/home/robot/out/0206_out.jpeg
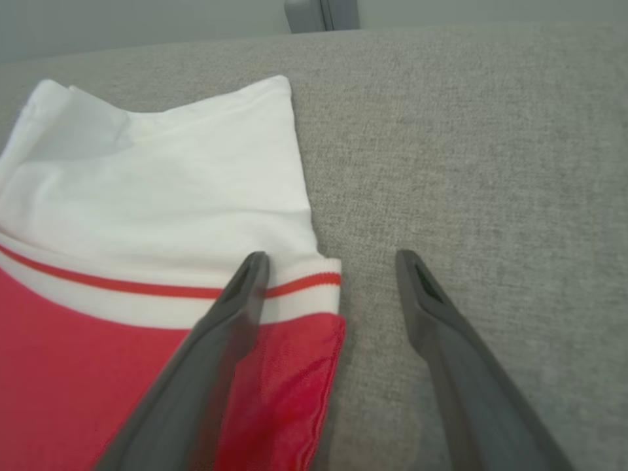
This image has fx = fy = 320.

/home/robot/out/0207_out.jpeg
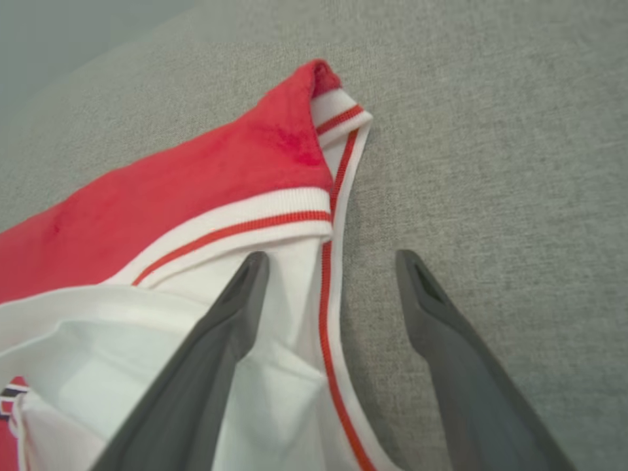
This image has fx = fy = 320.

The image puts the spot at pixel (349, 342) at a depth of 10.6 centimeters.
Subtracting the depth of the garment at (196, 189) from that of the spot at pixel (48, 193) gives 9.0 centimeters.
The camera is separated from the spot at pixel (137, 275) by 12.1 centimeters.
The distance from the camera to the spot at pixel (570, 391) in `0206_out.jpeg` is 7.5 centimeters.
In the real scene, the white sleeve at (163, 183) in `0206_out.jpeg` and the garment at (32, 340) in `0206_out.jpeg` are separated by 7.0 centimeters, point to point.
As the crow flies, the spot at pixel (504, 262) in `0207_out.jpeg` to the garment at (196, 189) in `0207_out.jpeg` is 11.0 centimeters.
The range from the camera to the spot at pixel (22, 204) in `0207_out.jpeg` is 22.6 centimeters.
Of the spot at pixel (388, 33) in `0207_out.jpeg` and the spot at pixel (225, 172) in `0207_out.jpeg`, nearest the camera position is the spot at pixel (225, 172) in `0207_out.jpeg`.
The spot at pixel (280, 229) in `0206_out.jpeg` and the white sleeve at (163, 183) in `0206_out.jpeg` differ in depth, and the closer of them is the spot at pixel (280, 229) in `0206_out.jpeg`.
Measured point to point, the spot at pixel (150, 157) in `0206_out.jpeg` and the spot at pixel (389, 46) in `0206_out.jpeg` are 11.8 centimeters apart.
